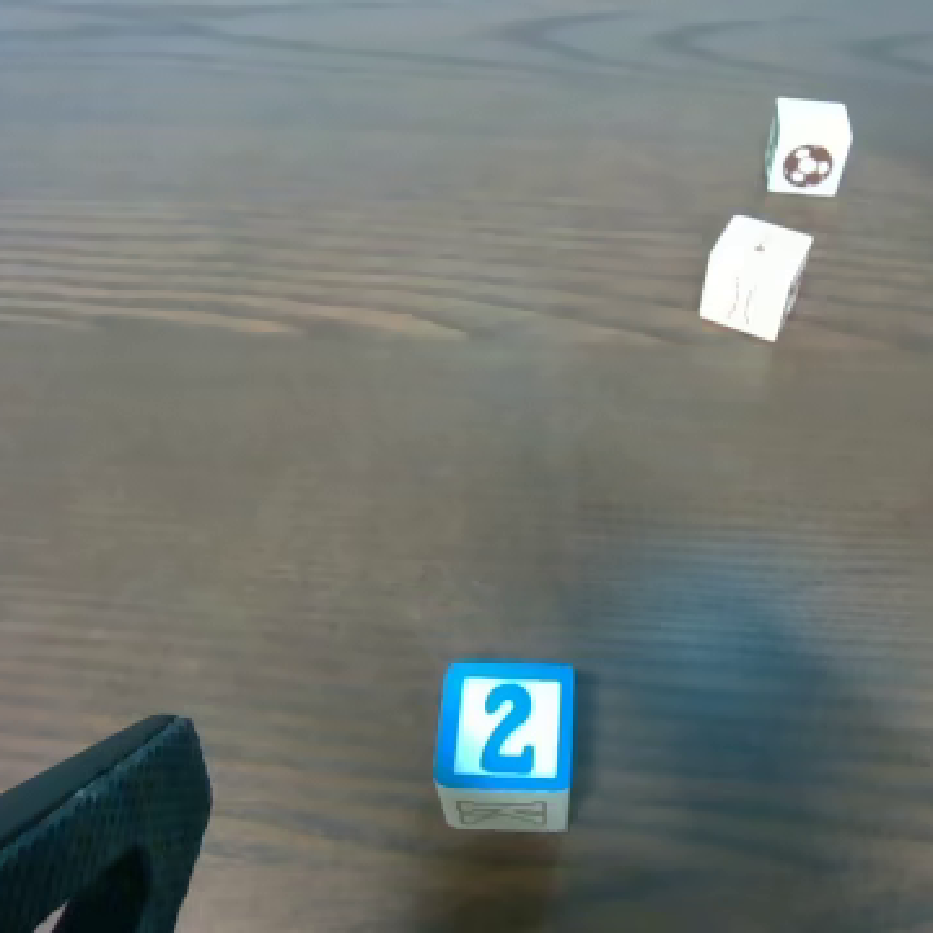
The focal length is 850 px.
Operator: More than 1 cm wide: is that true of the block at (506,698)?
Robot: yes
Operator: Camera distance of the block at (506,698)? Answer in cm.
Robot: Looks like 19.0 cm.
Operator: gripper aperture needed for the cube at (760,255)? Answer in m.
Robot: It measures about 0.033 m.
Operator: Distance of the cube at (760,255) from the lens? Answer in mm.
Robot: 297 mm.
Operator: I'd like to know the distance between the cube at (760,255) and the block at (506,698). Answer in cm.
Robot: 18.4 cm
